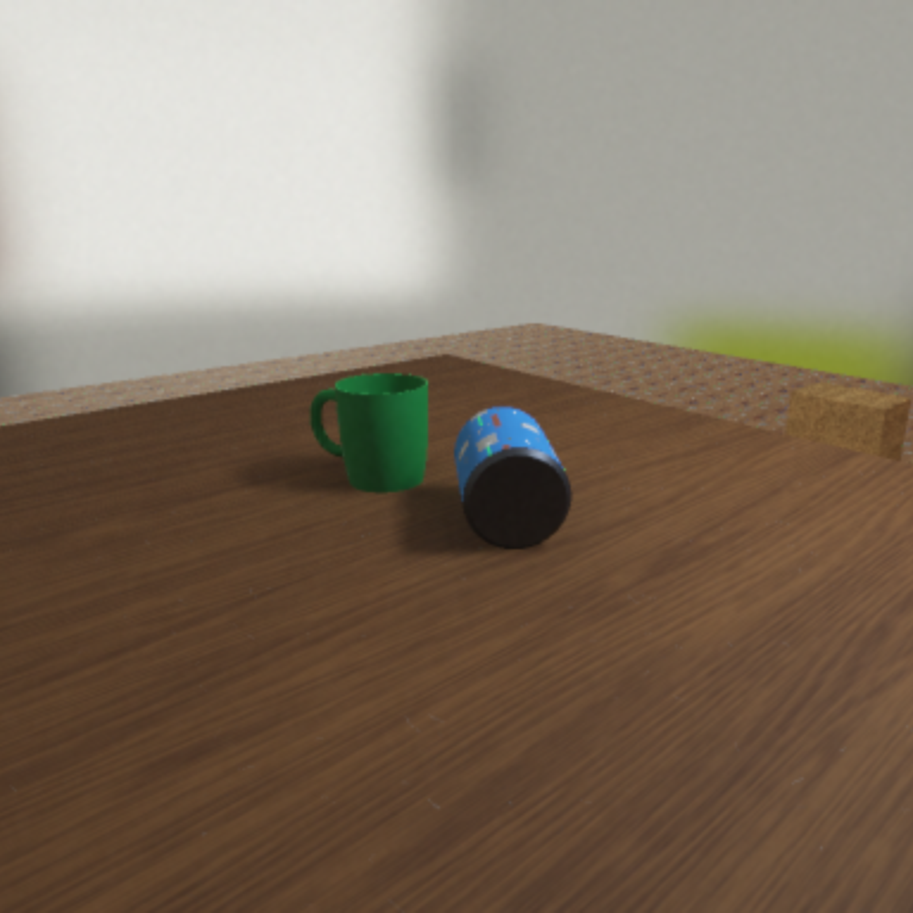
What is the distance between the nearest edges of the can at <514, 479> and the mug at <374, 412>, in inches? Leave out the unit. 1.4
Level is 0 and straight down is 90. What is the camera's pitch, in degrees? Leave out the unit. 19
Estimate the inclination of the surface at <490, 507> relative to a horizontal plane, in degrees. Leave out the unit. 90
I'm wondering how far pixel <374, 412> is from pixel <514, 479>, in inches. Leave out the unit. 5.9
